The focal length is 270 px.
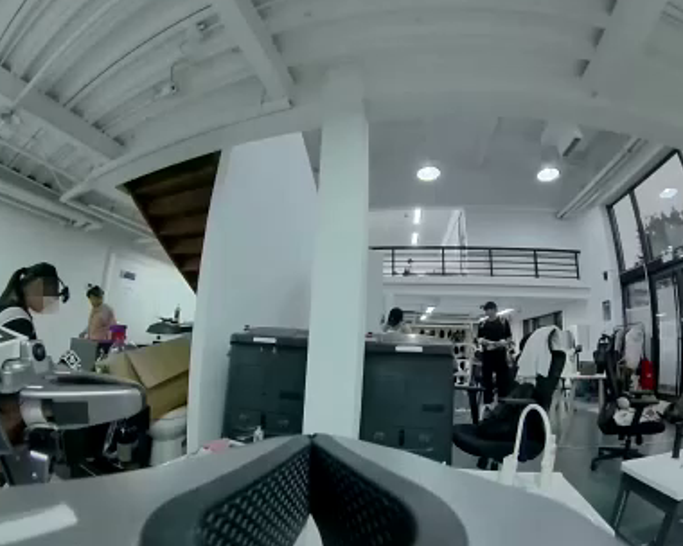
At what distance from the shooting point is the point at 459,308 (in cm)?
682.2

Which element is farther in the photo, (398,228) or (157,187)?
(398,228)

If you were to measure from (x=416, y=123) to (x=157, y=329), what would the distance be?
5.434 m

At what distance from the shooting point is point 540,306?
6211mm

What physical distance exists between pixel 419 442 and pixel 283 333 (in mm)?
939

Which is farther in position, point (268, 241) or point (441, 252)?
point (441, 252)

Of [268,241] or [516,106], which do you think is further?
[268,241]

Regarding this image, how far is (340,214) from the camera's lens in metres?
1.247

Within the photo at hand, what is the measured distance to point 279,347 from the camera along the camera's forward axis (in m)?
1.424

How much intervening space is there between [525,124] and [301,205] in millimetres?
4676

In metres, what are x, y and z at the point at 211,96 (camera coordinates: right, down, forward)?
(-0.900, -1.302, 1.683)

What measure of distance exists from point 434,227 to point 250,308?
614.2cm

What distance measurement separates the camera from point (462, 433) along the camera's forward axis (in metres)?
1.519

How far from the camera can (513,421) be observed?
4.367 feet

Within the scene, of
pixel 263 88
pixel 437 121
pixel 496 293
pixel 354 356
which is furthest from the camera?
pixel 496 293

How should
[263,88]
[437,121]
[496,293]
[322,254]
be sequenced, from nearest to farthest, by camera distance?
1. [322,254]
2. [263,88]
3. [437,121]
4. [496,293]

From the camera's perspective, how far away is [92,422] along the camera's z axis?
137 mm

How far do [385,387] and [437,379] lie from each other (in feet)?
0.881

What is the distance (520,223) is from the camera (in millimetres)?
6285

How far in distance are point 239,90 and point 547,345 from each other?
2.605 meters

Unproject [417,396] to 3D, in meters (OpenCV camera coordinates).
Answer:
(0.393, 0.608, 1.260)

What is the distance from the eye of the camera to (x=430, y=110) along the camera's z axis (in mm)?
1493

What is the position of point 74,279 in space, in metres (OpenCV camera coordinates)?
(-3.592, -0.028, 2.722)
